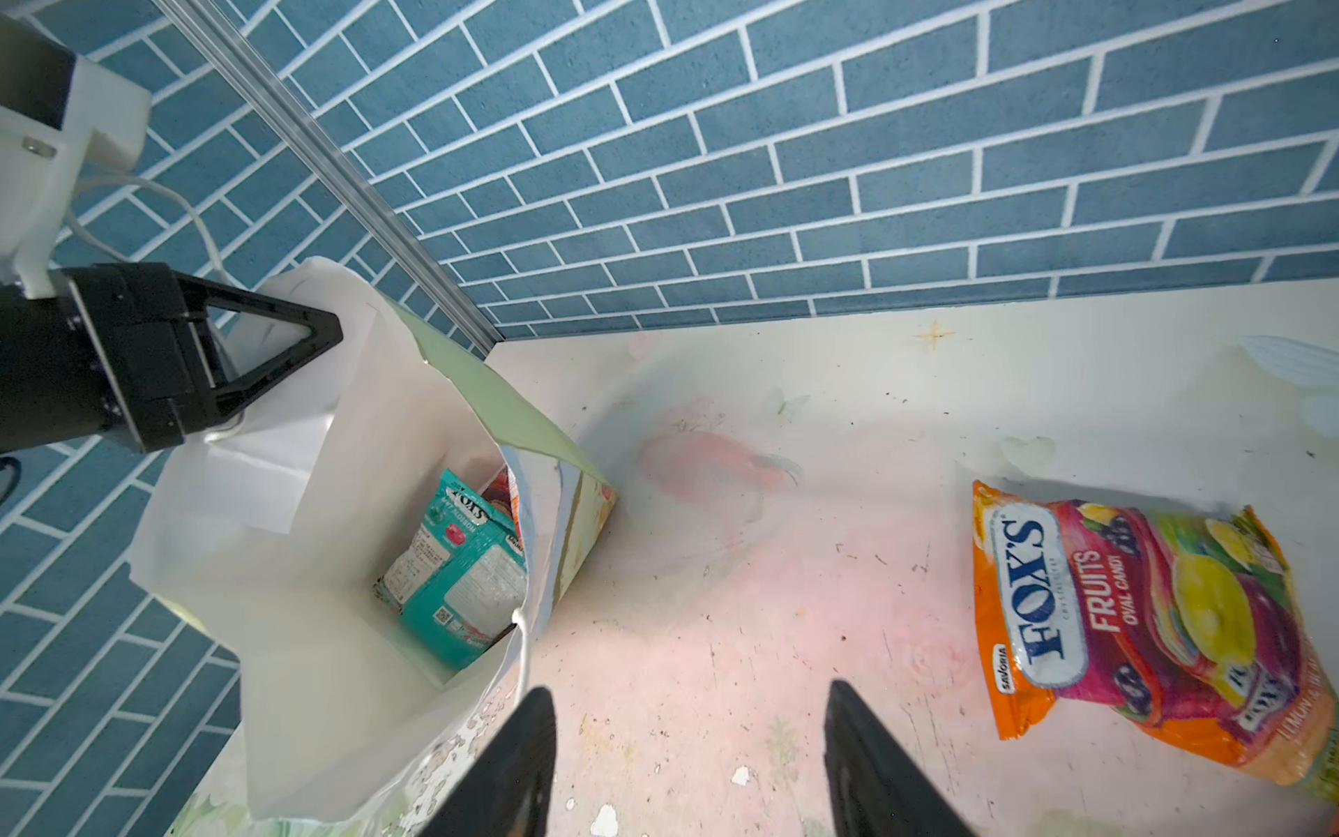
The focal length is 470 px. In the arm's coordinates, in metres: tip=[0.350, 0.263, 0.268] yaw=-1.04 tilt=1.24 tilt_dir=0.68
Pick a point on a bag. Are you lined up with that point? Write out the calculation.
Bag: at (290, 501)
Going straight down, the gripper lands at: (858, 826)
Error right in the picture ≈ -0.251 m
Error up in the picture ≈ 0.133 m
Picture right, in the arm's axes = (cos(yaw), sin(yaw)) = (cos(-1.04), sin(-1.04)) = (0.506, -0.862)
Picture up, in the arm's axes = (-sin(yaw), cos(yaw)) = (0.862, 0.506)
Move = error right × picture right + error up × picture up = -0.251 × (0.506, -0.862) + 0.133 × (0.862, 0.506) = (-0.012, 0.284) m
New position = tip + move = (0.350, 0.263) + (-0.012, 0.284) = (0.338, 0.547) m
Distance to move = √((-0.012)² + 0.284²) = 0.284 m
Lined up (within 0.02 m)? 0.284 ≥ 0.02, so no
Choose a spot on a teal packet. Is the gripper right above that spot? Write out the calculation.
Teal packet: at (453, 588)
Going straight down, the gripper lands at: (858, 826)
Error right in the picture ≈ -0.257 m
Error up in the picture ≈ 0.141 m
Picture right, in the arm's axes = (cos(yaw), sin(yaw)) = (cos(-1.04), sin(-1.04)) = (0.506, -0.862)
Picture up, in the arm's axes = (-sin(yaw), cos(yaw)) = (0.862, 0.506)
Move = error right × picture right + error up × picture up = -0.257 × (0.506, -0.862) + 0.141 × (0.862, 0.506) = (-0.009, 0.293) m
New position = tip + move = (0.350, 0.263) + (-0.009, 0.293) = (0.341, 0.556) m
Distance to move = √((-0.009)² + 0.293²) = 0.293 m
Lined up (within 0.02 m)? 0.293 ≥ 0.02, so no
